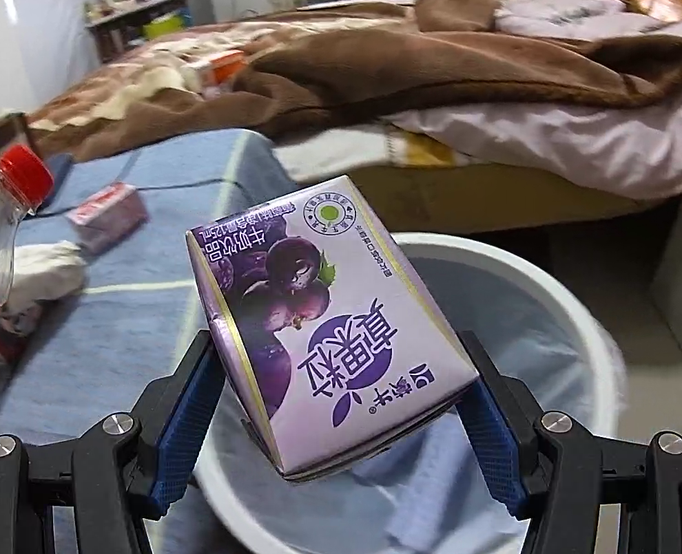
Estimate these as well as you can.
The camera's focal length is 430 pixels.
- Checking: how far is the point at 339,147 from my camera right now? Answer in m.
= 0.682
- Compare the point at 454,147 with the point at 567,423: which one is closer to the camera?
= point at 567,423
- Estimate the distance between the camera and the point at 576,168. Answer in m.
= 0.584
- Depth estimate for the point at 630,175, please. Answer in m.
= 0.555
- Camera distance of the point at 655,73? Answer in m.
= 0.554
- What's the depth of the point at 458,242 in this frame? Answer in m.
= 0.294
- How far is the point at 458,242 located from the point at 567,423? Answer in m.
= 0.228
